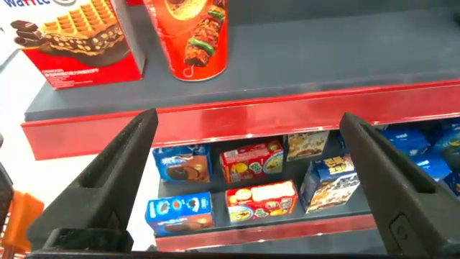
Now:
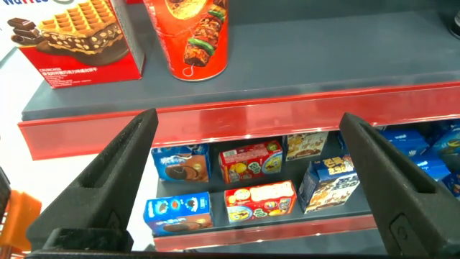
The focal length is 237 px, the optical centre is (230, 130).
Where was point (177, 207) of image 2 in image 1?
[179, 207]
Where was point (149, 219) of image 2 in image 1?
[151, 219]
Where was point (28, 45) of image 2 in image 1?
[30, 47]
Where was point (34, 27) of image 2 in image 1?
[37, 29]
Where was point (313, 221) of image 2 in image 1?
[314, 220]
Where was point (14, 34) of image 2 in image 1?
[16, 36]
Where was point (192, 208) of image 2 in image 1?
[193, 209]
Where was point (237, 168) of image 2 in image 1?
[238, 168]
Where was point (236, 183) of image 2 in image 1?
[238, 183]
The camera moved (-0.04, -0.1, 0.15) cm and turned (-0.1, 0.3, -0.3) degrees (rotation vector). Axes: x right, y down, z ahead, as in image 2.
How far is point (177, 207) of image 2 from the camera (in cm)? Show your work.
Same point in image 1: (179, 207)
Lens distortion: small
With the camera's turn undone = (179, 207) rotated by (0.1, -0.3, 0.3) degrees = (177, 206)
Parallax in y = 206 - 207 = -1 px, too small to triangulate
Depth ~ 51.7 cm
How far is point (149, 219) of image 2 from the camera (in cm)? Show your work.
Same point in image 1: (151, 219)
Lens distortion: small
With the camera's turn undone = (151, 219) rotated by (0.1, -0.3, 0.3) degrees = (149, 218)
Parallax in y = 218 - 219 = -1 px, too small to triangulate
Depth ~ 50.5 cm
